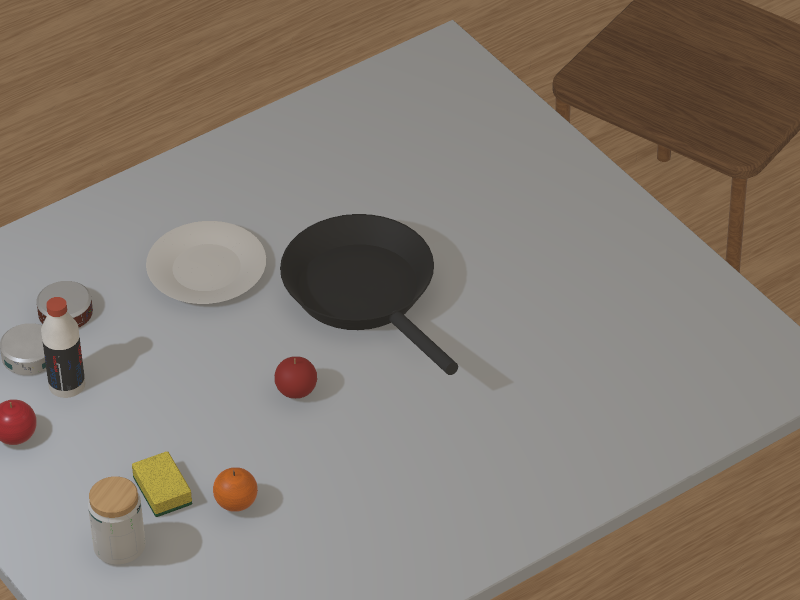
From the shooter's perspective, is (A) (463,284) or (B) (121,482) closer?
(B) (121,482)

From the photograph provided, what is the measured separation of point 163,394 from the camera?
186.91 inches

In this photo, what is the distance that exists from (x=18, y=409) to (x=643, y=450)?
929 millimetres

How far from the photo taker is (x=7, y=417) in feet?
15.210

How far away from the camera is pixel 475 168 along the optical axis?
5101 millimetres

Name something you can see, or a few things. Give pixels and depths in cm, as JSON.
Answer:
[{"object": "jar", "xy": [116, 520], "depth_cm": 443.6}, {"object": "sponge", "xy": [162, 484], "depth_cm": 457.4}]

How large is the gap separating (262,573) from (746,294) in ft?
3.036

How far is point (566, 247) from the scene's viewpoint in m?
4.964

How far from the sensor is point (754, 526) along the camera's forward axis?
220.11 inches

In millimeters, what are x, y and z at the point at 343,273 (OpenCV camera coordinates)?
(-89, -42, 4924)

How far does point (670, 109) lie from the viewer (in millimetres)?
5704

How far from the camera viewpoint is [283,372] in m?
4.701

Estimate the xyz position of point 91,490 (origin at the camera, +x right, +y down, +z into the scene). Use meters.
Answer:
(-0.438, 0.271, 4.454)

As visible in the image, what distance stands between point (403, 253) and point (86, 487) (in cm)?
67.1

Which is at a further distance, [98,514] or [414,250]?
[414,250]

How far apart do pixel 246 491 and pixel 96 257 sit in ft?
1.991

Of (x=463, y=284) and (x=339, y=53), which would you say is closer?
(x=463, y=284)

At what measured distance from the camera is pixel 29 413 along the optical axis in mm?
4651
